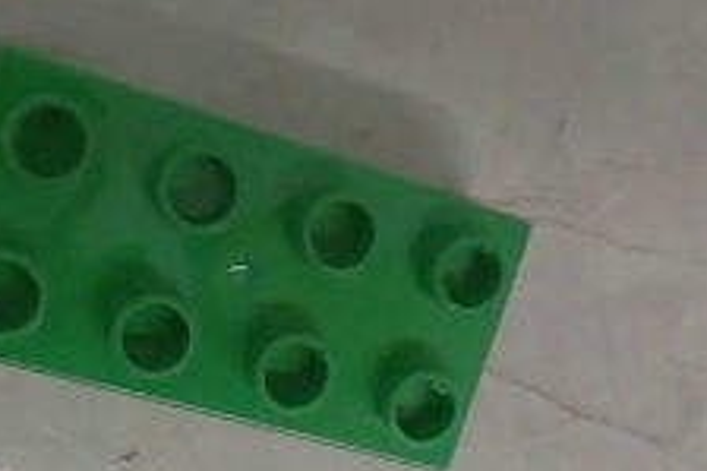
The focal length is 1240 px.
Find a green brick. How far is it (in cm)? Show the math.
Pixel: (216, 295)
Edges: (179, 405), (262, 133)
Apparent span = √((262 − 179)² + (405 − 133)²) = 284 px
Actual span ≈ 3.1 cm
Depth = focal length × actual span / apparent span = 1240 × 3.1 / 284 = 13.5 cm
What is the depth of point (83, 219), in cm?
12.9
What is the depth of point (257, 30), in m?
0.149
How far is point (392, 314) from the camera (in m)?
0.141
